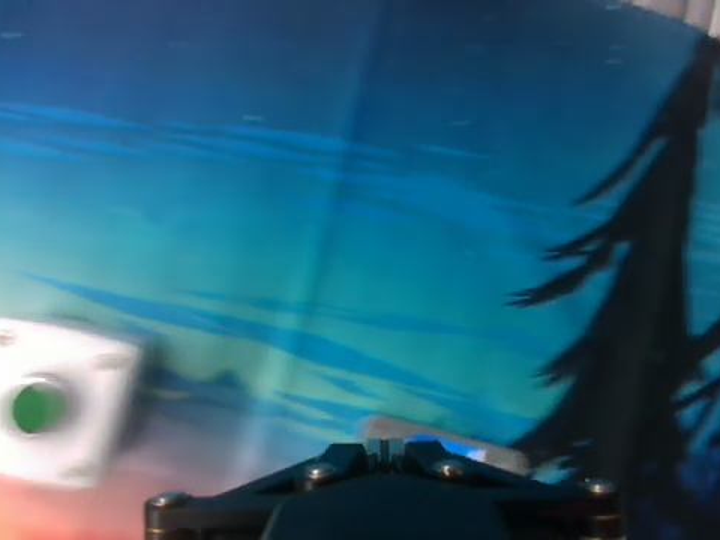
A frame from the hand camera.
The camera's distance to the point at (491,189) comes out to 423 millimeters.
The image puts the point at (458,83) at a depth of 423 millimeters.
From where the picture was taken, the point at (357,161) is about 415 millimeters away.
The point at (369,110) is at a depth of 417 millimeters.
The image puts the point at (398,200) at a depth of 417 millimeters.
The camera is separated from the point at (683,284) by 434 millimeters.
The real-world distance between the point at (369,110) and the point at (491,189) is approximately 91 millimeters.
